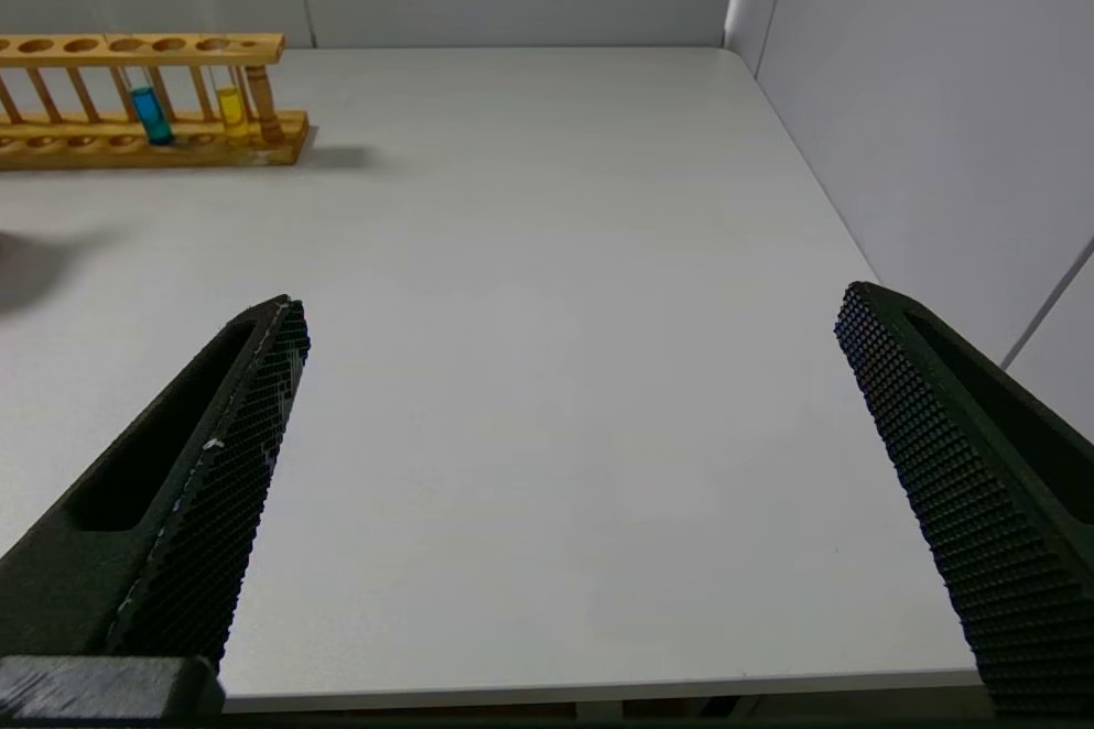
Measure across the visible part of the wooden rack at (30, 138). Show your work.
True span ≈ 9.4 cm
Edge pixels: (57, 35), (58, 168)
Span in pixels = √((58 − 57)² + (168 − 35)²) = 133 px
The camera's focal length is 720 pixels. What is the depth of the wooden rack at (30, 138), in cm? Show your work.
Depth = focal length × true span / span in pixels = 720 × 9.4 / 133 = 50.9 cm
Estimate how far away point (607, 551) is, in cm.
31.0
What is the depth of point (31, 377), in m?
0.39
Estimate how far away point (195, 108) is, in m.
0.61
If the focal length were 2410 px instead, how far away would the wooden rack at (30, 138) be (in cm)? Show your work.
Depth = focal length × true span / span in pixels = 2410 × 9.4 / 133 = 170.3 cm
